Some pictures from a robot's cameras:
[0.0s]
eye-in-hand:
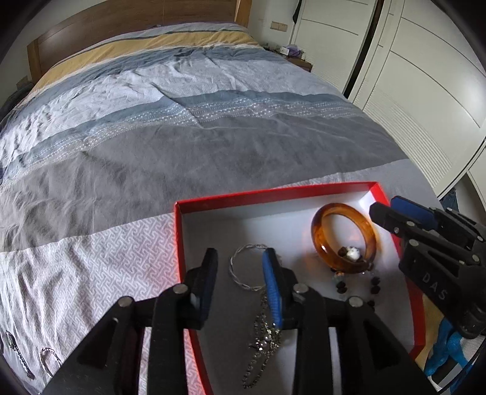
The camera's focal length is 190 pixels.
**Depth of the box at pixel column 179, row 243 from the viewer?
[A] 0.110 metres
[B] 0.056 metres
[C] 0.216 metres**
A

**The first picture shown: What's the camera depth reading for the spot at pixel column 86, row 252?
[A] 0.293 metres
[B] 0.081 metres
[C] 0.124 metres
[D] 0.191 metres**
C

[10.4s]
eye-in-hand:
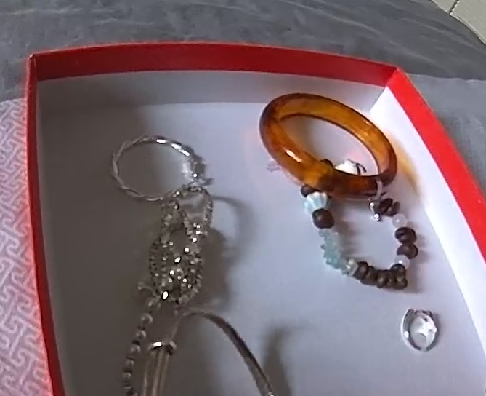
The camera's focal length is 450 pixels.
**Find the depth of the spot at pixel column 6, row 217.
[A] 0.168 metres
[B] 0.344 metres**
A

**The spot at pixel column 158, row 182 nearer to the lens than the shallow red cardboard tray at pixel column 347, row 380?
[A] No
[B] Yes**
A

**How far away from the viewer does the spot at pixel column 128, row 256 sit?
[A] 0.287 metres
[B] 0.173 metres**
B

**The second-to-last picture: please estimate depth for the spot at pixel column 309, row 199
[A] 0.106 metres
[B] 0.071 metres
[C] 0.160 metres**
C

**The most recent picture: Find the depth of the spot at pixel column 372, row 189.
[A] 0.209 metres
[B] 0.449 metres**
A

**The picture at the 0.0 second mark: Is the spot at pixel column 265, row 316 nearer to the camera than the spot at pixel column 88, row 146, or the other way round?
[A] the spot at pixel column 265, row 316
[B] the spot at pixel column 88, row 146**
A

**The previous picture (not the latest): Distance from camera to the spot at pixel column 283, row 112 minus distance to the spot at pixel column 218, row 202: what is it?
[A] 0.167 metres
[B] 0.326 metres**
A

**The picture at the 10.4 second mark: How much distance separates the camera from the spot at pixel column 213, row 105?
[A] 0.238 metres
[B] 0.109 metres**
A

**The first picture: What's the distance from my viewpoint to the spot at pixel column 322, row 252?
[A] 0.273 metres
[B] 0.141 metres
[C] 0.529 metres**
B

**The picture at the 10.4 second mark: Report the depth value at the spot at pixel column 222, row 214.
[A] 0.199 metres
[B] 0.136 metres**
A

